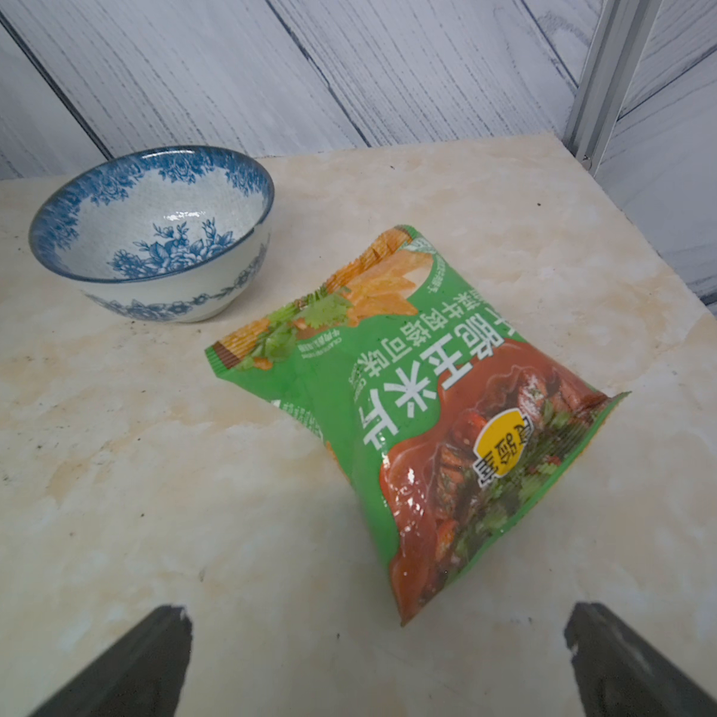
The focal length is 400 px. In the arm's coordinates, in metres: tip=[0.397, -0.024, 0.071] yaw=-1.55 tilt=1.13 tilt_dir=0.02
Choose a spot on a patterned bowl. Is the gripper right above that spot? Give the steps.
Patterned bowl: pixel (153, 230)
Spot straight below the gripper: (382, 644)
Error right in the image ≈ -0.142 m
Error up in the image ≈ 0.200 m
Image right, in the arm's axes = (cos(yaw), sin(yaw)) = (cos(-1.55), sin(-1.55)) = (0.021, -1.000)
Image up, in the arm's axes = (-sin(yaw), cos(yaw)) = (1.000, 0.021)
Move = error right × image right + error up × image up = -0.142 × (0.021, -1.000) + 0.200 × (1.000, 0.021) = (0.197, 0.146) m
New position = tip + move = (0.397, -0.024) + (0.197, 0.146) = (0.594, 0.122) m
Length of the move = √(0.197² + 0.146²) = 0.245 m
Lined up (within 0.02 m)? 0.245 ≥ 0.02, so no
